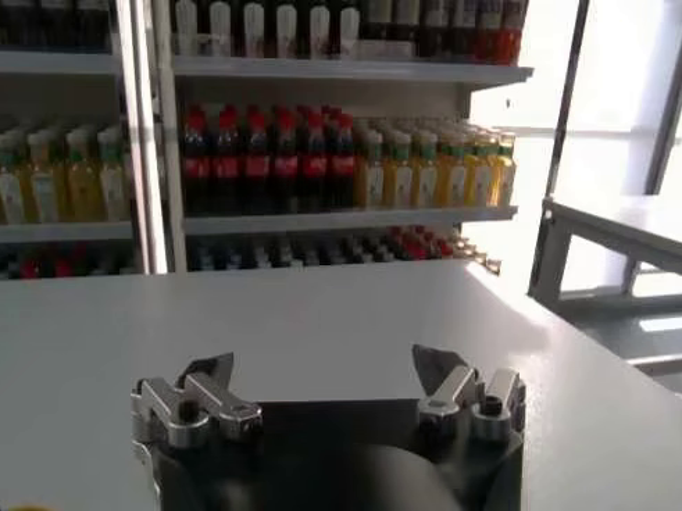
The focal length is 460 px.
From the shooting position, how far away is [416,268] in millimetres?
631

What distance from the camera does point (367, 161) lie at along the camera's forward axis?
115.3 centimetres

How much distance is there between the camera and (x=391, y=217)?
117.9 centimetres

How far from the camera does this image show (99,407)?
1.083 feet

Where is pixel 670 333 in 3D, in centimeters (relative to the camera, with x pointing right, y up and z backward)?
(150.1, -35.9, -215.6)

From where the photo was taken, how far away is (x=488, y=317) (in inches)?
19.84

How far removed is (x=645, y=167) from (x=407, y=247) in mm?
1466

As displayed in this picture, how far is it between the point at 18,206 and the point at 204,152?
1.431 feet

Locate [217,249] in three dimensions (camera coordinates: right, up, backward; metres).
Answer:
(-0.367, 0.018, -1.330)

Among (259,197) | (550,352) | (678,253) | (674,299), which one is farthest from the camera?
(674,299)

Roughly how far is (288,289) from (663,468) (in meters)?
0.375

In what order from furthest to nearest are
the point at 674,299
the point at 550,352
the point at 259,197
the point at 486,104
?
the point at 674,299 > the point at 486,104 > the point at 259,197 > the point at 550,352

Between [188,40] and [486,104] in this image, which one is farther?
[486,104]

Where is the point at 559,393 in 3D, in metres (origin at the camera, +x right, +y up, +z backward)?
(0.176, -0.112, -0.378)

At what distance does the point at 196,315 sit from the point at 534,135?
1.721 metres

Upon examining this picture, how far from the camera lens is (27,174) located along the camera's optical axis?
0.976 metres

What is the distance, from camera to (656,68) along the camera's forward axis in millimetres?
1987

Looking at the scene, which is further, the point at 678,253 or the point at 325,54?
the point at 325,54

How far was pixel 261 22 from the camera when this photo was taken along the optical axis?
1.024 m

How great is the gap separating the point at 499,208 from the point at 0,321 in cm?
113.6

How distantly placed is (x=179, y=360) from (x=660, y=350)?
86.54 inches

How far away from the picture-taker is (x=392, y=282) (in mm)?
580

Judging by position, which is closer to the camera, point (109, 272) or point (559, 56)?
point (109, 272)
